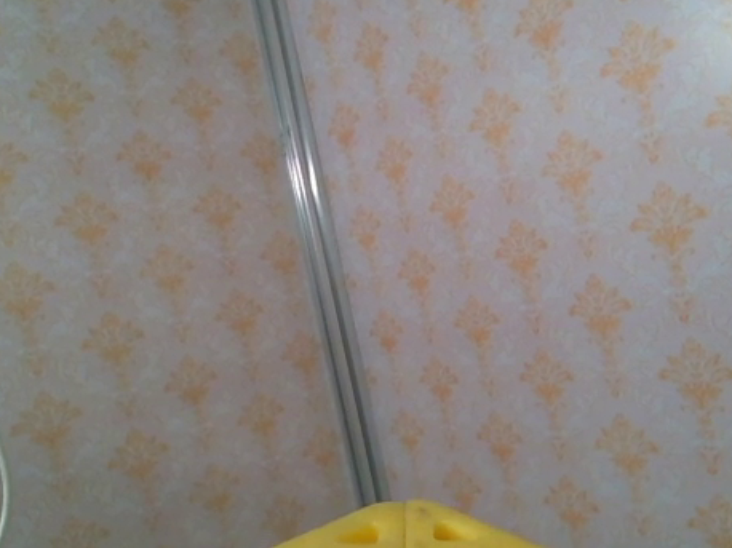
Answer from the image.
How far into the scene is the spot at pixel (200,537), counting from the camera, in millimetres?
667
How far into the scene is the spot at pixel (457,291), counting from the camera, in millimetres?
641
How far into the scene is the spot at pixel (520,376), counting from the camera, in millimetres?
593
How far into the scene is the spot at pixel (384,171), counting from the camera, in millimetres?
701
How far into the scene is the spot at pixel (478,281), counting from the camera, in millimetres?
618
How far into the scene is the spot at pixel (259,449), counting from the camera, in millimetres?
721
